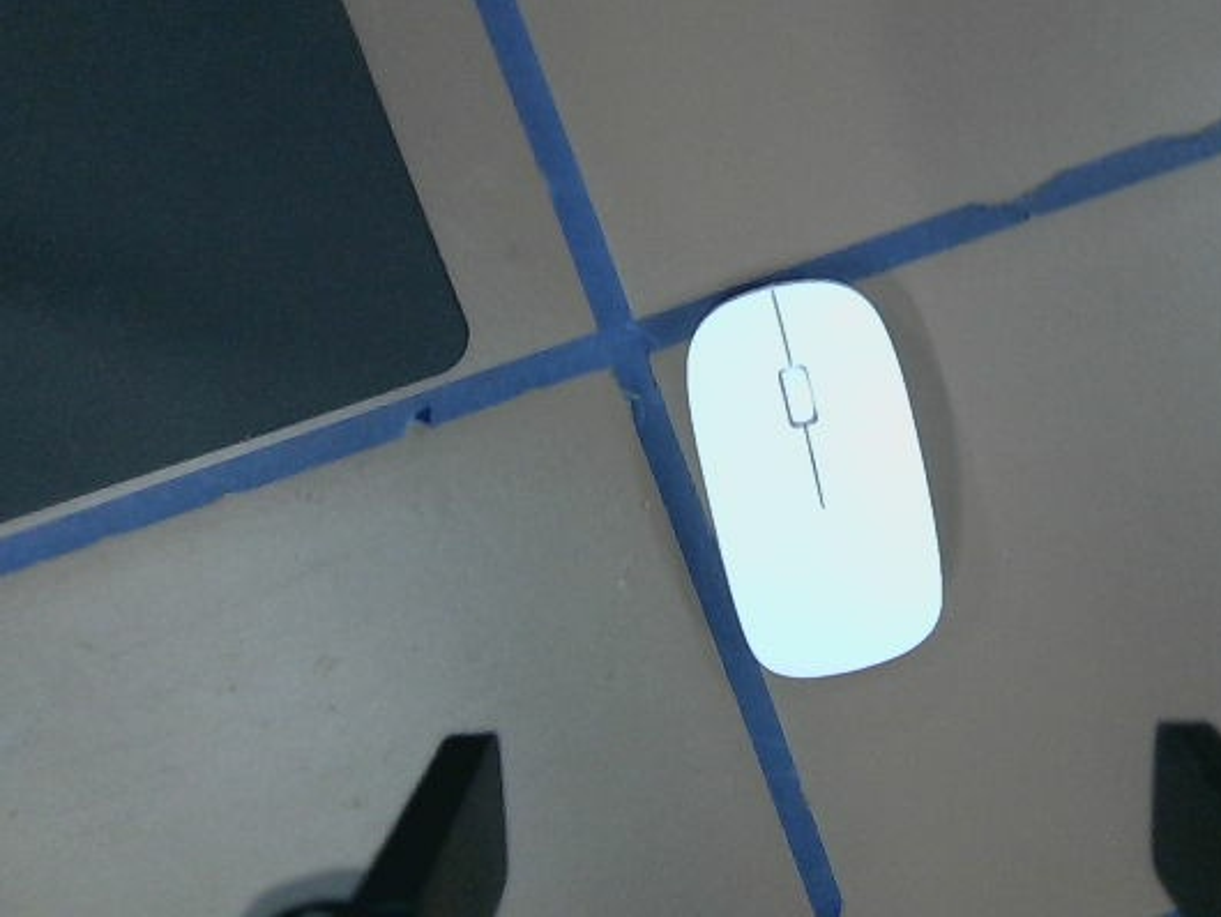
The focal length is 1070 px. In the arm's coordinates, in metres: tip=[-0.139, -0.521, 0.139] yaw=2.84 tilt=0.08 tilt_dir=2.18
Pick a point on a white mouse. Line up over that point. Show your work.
White mouse: pixel (800, 408)
Spot straight below the gripper: (756, 504)
Error right in the image ≈ 0.012 m
Error up in the image ≈ 0.026 m
Image right, in the arm's axes = (cos(yaw), sin(yaw)) = (cos(2.84), sin(2.84)) = (-0.955, 0.297)
Image up, in the arm's axes = (-sin(yaw), cos(yaw)) = (-0.297, -0.955)
Move = error right × image right + error up × image up = 0.012 × (-0.955, 0.297) + 0.026 × (-0.297, -0.955) = (-0.019, -0.021) m
Goal = tip + move = (-0.139, -0.521) + (-0.019, -0.021) = (-0.158, -0.542) m
Distance to move = √((-0.019)² + (-0.021)²) = 0.028 m
Already lined up (within 0.02 m)? 0.028 ≥ 0.02, so no
